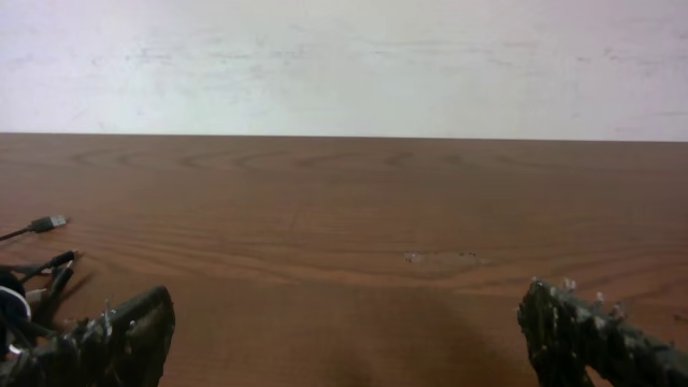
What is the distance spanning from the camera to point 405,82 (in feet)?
1.809

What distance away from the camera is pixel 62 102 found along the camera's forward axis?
64.3 cm

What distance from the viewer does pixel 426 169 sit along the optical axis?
0.503 m

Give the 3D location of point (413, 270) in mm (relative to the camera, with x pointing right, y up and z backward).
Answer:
(69, -75, -333)

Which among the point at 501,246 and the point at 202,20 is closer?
the point at 501,246

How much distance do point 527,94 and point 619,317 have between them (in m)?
0.372

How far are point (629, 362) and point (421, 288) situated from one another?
0.260m

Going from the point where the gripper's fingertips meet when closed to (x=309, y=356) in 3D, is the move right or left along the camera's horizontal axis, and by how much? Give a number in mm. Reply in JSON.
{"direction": "left", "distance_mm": 24}

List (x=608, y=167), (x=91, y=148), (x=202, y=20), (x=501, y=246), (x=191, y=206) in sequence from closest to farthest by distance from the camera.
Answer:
(x=501, y=246) → (x=191, y=206) → (x=608, y=167) → (x=202, y=20) → (x=91, y=148)

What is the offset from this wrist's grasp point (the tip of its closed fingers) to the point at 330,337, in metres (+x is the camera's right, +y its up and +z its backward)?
(-0.008, -0.080, -0.180)

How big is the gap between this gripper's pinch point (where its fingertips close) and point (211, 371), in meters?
0.209

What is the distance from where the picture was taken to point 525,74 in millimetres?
528

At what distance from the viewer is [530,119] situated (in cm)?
55.9

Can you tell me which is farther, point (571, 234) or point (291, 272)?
point (571, 234)

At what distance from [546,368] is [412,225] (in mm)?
310

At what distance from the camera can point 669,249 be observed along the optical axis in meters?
0.344

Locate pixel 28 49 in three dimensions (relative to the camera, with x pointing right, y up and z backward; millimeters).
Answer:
(-543, 247, -601)

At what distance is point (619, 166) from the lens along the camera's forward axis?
1.621ft

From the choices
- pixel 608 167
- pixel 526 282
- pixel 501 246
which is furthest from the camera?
pixel 608 167

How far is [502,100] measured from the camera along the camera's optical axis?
0.550 m

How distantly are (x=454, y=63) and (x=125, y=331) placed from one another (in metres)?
0.555

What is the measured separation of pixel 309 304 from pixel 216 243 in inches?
5.40

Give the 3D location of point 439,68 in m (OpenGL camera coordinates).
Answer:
(0.152, 0.191, -0.536)

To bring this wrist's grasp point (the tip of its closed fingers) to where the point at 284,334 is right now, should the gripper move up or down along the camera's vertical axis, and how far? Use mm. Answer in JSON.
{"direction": "down", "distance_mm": 79}

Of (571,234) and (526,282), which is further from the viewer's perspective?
(571,234)

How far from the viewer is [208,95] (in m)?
0.602

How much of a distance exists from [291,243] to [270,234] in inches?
1.19
